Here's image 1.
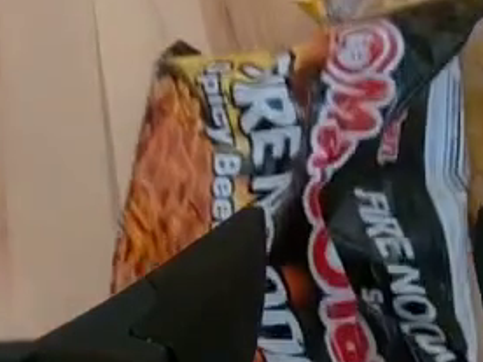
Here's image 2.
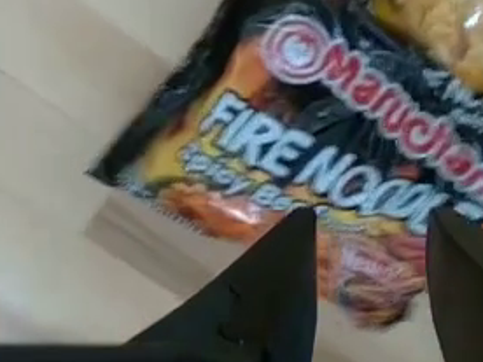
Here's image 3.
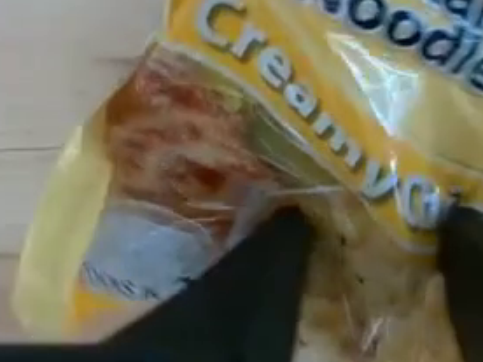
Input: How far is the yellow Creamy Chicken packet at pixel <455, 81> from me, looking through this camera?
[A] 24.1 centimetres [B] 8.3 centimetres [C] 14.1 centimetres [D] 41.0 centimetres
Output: B
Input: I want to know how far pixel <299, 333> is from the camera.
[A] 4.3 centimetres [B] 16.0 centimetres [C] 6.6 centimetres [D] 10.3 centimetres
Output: D
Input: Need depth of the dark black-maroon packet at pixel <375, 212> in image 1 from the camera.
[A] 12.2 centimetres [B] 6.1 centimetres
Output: A
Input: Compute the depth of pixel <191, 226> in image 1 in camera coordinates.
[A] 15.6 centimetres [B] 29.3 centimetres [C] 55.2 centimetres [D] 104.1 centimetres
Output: A
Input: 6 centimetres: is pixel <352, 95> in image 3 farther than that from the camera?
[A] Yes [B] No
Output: A
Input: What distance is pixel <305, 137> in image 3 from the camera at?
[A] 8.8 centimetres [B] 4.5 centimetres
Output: A
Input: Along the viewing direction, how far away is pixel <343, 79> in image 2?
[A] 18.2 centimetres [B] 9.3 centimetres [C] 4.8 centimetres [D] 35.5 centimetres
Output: A
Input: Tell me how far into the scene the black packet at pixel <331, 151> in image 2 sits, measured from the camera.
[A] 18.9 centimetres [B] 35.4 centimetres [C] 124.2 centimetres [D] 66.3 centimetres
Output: A
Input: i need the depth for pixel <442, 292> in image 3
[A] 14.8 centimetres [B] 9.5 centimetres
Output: B
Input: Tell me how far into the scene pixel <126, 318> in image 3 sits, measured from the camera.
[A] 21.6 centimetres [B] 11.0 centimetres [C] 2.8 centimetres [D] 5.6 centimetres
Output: B
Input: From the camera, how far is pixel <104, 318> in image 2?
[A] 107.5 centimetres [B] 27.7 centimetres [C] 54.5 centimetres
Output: B
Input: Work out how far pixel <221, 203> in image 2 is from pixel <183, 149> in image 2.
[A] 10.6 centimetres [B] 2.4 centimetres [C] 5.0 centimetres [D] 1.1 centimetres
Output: B
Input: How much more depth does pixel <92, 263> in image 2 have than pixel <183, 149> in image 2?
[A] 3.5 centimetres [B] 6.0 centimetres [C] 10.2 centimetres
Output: B
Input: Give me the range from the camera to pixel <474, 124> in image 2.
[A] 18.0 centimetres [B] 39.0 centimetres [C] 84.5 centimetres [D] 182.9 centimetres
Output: A
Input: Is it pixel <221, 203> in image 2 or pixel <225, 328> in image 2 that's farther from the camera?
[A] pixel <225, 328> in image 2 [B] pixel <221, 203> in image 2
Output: B
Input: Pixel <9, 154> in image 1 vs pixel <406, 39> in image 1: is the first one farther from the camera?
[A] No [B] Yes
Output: B
